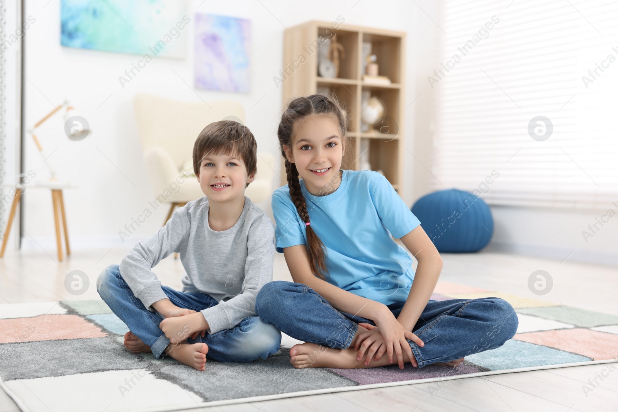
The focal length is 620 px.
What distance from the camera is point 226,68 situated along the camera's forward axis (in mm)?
3746

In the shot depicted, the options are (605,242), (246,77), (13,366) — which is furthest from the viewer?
(246,77)

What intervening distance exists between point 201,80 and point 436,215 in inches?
62.7

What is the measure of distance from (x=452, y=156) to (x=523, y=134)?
0.60 metres

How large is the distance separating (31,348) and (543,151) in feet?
9.78

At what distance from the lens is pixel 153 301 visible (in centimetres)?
119

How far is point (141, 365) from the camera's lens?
1161 mm

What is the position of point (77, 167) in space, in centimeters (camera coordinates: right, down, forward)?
(-126, -21, 339)

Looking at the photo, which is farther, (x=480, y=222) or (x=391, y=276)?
(x=480, y=222)

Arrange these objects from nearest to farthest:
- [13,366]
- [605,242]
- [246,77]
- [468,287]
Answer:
[13,366]
[468,287]
[605,242]
[246,77]

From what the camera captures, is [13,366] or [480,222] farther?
[480,222]

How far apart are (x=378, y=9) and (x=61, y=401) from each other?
3817mm

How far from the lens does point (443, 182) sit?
166 inches

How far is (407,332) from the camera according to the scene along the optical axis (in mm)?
1157

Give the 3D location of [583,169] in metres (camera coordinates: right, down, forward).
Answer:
(1.44, -0.19, 3.28)

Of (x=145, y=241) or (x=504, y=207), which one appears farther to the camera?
(x=504, y=207)

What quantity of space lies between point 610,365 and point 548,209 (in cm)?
238

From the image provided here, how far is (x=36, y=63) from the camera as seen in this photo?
328 cm

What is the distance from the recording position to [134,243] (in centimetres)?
362

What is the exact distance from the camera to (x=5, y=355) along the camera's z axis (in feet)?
3.93

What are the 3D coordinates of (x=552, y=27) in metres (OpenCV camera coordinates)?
(1.36, -1.00, 3.49)

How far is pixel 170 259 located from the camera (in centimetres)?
299

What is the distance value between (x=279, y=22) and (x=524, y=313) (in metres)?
2.68
